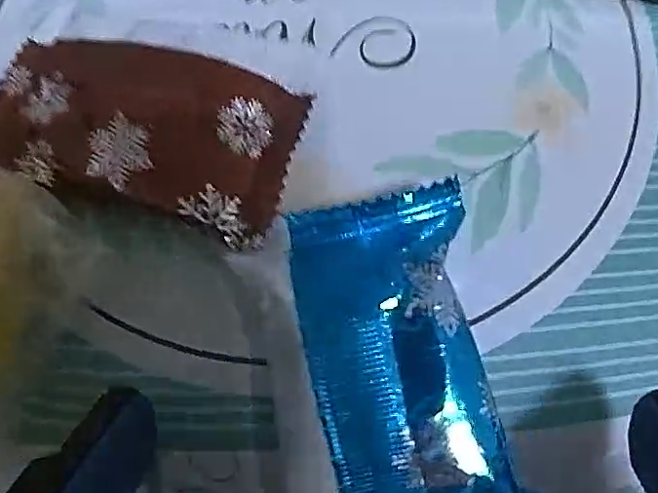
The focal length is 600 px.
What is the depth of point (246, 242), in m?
0.120
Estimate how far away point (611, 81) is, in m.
0.154
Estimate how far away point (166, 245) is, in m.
0.127
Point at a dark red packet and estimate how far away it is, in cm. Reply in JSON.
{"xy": [191, 137], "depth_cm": 11.9}
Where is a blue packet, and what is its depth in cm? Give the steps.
Pixel: (418, 445)
Endpoints: (318, 411), (482, 362)
Size in the image = √((482 − 318)² + (411 − 362)²) = 171 px
True size ≈ 3.0 cm
Distance = focal length × true size ÷ size in the image = 600 × 3.0 ÷ 171 = 10.5 cm
